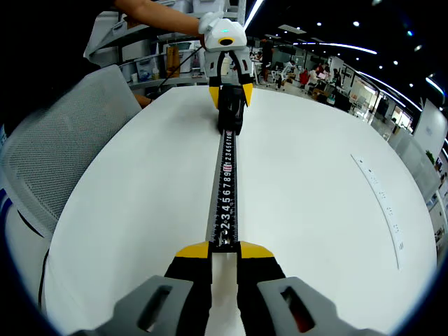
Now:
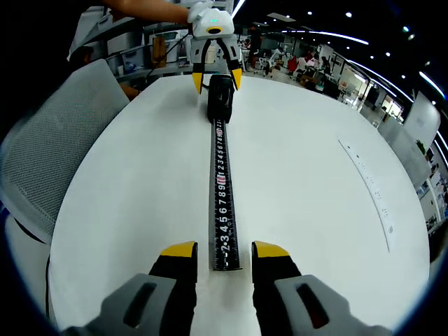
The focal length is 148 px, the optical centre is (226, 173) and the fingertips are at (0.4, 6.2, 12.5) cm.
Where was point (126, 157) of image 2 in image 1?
[135, 163]
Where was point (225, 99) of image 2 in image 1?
[235, 109]
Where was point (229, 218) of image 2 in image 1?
[232, 225]
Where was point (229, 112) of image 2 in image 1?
[240, 123]
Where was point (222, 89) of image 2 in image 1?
[233, 100]
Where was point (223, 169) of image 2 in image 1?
[230, 180]
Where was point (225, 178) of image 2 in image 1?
[231, 190]
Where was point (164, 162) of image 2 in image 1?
[172, 171]
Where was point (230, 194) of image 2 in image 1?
[234, 204]
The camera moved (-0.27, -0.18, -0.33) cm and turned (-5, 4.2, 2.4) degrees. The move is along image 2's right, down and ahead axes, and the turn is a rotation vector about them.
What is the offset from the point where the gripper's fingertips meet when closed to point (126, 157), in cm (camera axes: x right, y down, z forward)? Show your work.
Match in image 1: (135, 163)
Lens distortion: too large to triangulate
Depth by eye ≈ 19.9 cm
Right of the camera ≈ -16.3 cm
Down from the camera ≈ -2.6 cm
From the fingertips = (right, down, depth) − fingertips = (-16.3, -2.6, 19.9) − (0.4, 6.2, 12.5) = (-16.7, -8.8, 7.4) cm
Is that point where the fingertips would close? no
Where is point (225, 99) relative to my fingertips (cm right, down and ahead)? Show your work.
Match in image 1: (235, 109)
Lens distortion: small
Corrected for the turn = (235, 109) rotated by (5, -4.2, -2.4) degrees = (221, 93)
Disparity in y = 93 − 99 = -6 px, too small to triangulate
Depth by eye ≈ 23.8 cm
Right of the camera ≈ -0.3 cm
Down from the camera ≈ -13.1 cm
From the fingertips = (right, down, depth) − fingertips = (-0.3, -13.1, 23.8) − (0.4, 6.2, 12.5) = (-0.7, -19.3, 11.3) cm
Is that point where the fingertips would close? no
